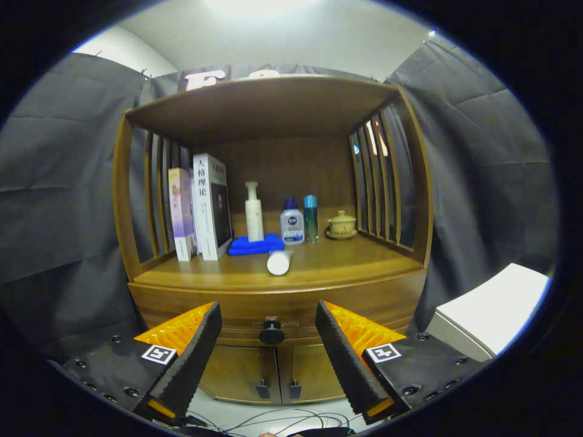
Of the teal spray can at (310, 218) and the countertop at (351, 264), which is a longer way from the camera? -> teal spray can
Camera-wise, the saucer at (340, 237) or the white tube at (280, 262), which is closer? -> white tube
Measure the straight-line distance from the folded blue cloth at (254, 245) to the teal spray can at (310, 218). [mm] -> 170
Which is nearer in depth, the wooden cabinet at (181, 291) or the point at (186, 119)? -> wooden cabinet at (181, 291)
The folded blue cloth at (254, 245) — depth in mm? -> 453
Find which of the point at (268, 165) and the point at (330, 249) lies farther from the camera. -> point at (268, 165)
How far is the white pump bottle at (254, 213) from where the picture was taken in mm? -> 507
